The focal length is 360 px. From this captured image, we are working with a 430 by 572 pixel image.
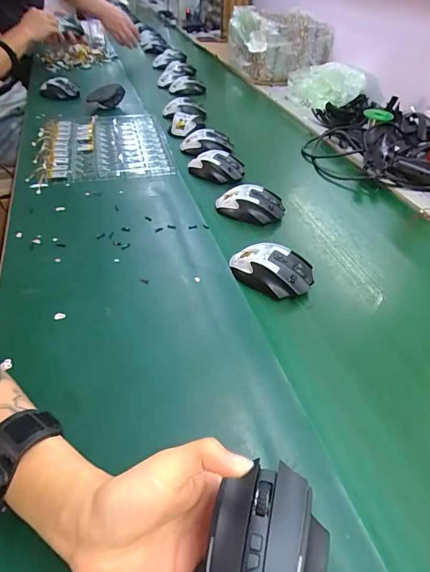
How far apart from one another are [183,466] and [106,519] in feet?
0.164

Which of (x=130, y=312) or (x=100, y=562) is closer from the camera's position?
(x=100, y=562)

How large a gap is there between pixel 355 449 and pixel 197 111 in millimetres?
890

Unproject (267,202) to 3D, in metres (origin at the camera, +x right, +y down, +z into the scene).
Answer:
(0.090, -0.142, 0.602)

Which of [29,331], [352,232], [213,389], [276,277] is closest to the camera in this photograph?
[213,389]

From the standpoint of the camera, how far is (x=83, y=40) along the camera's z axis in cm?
121.2

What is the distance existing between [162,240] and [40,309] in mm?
196

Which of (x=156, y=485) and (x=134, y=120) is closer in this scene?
(x=156, y=485)

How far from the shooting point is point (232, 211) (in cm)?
60.5

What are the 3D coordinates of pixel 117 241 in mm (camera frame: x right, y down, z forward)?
(-147, -68, 545)

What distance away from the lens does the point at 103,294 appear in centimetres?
46.2

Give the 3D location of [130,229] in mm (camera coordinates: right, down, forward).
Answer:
(-133, -89, 564)

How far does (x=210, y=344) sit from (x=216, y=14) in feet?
6.136

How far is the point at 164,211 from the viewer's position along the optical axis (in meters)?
0.607

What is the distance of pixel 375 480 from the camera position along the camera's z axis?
0.329 meters

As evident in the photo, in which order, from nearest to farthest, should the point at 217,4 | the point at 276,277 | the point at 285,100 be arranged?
1. the point at 276,277
2. the point at 285,100
3. the point at 217,4

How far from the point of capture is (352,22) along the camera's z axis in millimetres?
1053

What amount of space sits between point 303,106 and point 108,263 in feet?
2.658

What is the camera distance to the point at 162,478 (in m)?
0.220

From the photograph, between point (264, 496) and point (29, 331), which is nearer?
point (264, 496)

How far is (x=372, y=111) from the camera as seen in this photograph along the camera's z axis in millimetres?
828

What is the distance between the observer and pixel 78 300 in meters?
0.452

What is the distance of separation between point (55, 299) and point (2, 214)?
97.1 cm
